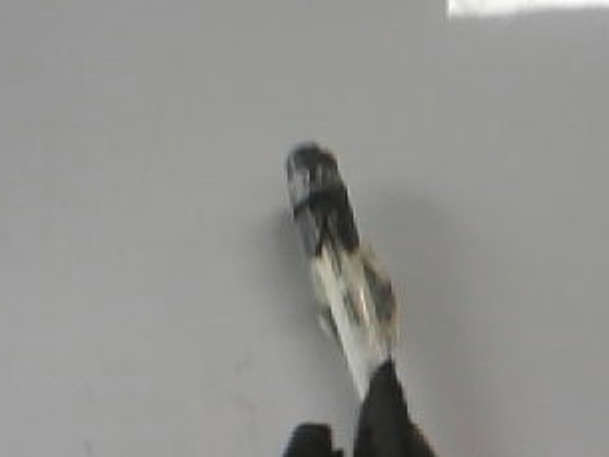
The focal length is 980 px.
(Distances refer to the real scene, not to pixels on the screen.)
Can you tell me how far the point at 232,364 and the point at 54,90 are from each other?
0.135m

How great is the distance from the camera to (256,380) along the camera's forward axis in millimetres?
363

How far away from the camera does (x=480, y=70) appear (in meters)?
0.400

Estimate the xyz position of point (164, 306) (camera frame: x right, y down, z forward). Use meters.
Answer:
(-0.053, 0.030, 0.374)

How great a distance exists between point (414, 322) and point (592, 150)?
0.101m

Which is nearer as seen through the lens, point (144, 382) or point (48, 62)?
point (144, 382)

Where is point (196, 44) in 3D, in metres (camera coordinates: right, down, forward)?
(-0.044, -0.075, 0.409)

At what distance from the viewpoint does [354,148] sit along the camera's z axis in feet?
1.285

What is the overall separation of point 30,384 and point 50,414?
1.4 cm

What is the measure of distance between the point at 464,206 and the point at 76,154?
0.507 feet

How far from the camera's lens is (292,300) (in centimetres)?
37.3

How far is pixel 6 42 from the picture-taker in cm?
41.4

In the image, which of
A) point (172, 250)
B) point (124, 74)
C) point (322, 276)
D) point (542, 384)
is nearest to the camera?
point (322, 276)

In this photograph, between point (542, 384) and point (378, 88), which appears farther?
point (378, 88)

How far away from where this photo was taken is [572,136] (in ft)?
1.273

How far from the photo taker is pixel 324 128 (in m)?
0.395

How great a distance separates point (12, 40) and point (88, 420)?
0.161m

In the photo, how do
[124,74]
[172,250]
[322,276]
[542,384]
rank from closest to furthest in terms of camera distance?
1. [322,276]
2. [542,384]
3. [172,250]
4. [124,74]

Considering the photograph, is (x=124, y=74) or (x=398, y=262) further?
(x=124, y=74)

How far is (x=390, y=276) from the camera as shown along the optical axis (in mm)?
373

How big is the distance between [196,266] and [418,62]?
12.3 centimetres

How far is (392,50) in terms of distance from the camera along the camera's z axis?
404 mm

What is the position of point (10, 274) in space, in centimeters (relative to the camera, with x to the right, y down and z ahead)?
(-11.2, 1.8, 38.2)
